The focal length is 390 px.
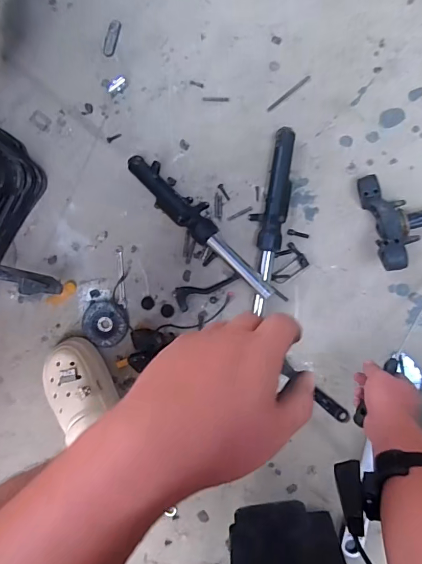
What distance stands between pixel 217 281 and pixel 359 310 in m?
0.26

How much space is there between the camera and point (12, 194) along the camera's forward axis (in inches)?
27.18

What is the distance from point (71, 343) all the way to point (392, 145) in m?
0.68

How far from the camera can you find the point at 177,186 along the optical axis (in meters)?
0.74

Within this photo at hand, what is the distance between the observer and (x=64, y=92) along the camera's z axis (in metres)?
0.78

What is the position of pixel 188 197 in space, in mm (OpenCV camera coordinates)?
(-42, -156, 727)

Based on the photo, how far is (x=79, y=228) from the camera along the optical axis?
0.77 meters

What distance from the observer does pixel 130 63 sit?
764 millimetres

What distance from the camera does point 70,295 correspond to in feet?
2.47

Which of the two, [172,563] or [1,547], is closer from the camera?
[1,547]

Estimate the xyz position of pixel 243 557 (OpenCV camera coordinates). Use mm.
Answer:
(47, 391, 557)

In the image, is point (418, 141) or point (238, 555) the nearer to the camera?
point (238, 555)

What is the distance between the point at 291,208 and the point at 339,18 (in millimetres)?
352

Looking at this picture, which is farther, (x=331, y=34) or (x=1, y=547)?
(x=331, y=34)

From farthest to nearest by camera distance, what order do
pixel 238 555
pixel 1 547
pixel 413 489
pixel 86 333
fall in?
1. pixel 86 333
2. pixel 238 555
3. pixel 413 489
4. pixel 1 547

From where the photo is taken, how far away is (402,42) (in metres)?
0.69

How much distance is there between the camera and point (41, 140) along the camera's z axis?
0.79 metres

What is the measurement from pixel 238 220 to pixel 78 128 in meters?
0.37

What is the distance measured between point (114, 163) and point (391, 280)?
55.2 centimetres

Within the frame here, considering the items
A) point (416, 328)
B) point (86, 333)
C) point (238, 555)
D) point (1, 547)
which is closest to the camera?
point (1, 547)

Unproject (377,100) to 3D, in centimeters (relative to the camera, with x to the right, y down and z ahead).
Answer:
(29.8, -32.5, 70.1)

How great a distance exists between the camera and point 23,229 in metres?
0.78
